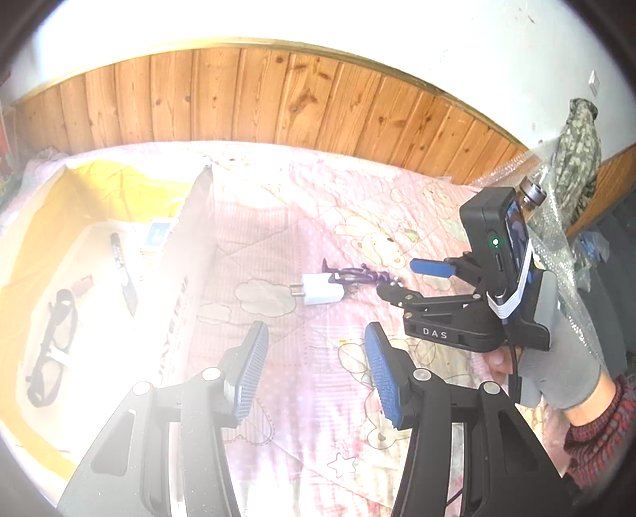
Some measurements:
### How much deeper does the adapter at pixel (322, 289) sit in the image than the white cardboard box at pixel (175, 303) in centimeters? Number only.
11.0

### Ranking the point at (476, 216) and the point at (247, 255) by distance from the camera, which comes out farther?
point at (247, 255)

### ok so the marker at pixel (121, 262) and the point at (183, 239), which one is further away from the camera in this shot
marker at pixel (121, 262)

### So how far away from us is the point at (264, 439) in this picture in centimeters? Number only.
17.3

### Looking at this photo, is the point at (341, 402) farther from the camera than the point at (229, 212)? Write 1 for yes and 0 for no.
0

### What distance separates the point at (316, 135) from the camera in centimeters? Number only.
47.2

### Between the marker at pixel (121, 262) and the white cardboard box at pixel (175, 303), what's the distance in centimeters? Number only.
15.2

